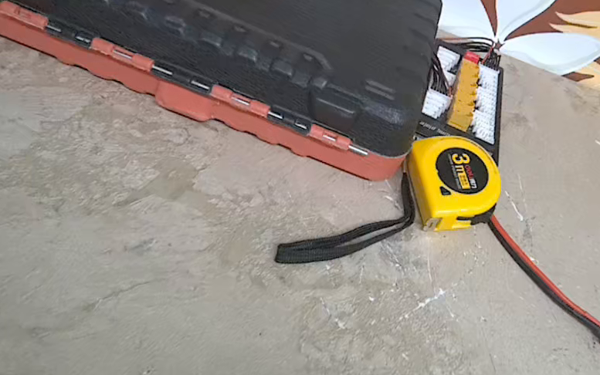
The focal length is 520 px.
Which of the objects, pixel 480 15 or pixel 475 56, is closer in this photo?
pixel 475 56

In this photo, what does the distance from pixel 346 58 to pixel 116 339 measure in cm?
18.0

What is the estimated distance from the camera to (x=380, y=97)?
11.60 inches

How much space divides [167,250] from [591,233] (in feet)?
0.919

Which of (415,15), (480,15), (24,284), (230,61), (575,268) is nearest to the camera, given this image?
(24,284)

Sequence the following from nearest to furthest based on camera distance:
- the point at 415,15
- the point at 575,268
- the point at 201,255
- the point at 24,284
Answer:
1. the point at 24,284
2. the point at 201,255
3. the point at 575,268
4. the point at 415,15

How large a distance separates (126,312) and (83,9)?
0.156 m

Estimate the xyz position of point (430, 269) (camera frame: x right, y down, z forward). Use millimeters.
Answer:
(77, 44, 296)

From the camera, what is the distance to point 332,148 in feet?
1.032

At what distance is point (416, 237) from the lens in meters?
0.310

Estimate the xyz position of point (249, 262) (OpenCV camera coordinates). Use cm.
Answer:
(-2.2, 3.5, 27.7)

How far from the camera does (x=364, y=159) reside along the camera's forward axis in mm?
312

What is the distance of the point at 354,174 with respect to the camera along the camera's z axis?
331 millimetres

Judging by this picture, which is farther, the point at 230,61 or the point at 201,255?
the point at 230,61

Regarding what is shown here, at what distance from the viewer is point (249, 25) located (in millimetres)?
308

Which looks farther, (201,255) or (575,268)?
(575,268)

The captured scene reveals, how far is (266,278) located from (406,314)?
0.244 feet

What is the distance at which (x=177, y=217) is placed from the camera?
0.942 feet

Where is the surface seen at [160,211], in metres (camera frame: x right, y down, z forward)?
(-0.067, 0.010, 0.288)

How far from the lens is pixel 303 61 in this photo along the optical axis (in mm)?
298

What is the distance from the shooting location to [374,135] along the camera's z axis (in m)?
0.298

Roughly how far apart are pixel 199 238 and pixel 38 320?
0.237 ft

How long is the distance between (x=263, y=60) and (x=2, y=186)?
0.134 metres
